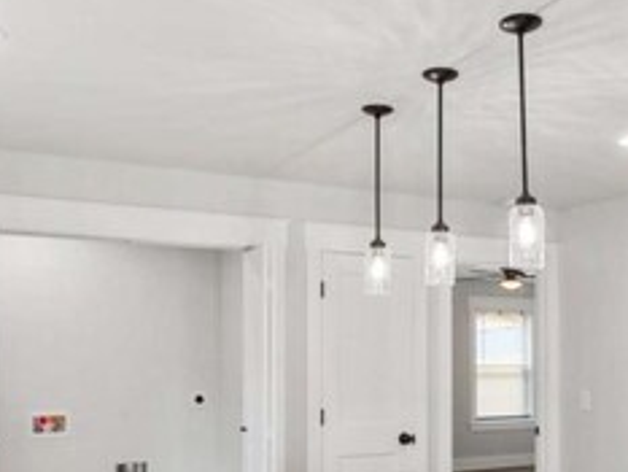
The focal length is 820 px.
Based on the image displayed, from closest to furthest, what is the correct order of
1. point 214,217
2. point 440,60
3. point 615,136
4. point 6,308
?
point 440,60, point 615,136, point 214,217, point 6,308

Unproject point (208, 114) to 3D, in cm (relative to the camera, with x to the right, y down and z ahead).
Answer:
(-42, -49, 363)

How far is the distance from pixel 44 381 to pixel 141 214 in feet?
5.60

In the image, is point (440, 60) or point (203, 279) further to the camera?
point (203, 279)

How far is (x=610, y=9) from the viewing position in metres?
2.46

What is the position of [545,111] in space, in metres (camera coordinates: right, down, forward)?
(0.97, -0.50, 3.45)

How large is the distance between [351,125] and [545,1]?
1405 millimetres

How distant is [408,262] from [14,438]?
277 cm

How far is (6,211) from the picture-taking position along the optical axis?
4.25 metres

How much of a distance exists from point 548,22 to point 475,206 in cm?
288

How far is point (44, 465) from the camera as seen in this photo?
5.43 meters

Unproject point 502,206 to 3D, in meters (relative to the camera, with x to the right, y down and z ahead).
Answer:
(1.26, -0.18, 5.45)

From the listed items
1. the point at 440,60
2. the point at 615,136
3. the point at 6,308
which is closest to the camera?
the point at 440,60

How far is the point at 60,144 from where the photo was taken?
4.17 m

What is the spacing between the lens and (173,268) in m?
5.93

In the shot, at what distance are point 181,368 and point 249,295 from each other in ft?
4.48

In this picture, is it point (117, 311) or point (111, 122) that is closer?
point (111, 122)

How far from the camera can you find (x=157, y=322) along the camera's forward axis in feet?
19.2

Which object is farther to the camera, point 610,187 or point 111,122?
point 610,187

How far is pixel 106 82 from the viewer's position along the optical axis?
3.26 m

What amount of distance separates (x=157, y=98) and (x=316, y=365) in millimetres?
1932

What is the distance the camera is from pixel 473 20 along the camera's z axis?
2572 millimetres

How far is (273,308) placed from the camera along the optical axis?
4687 millimetres
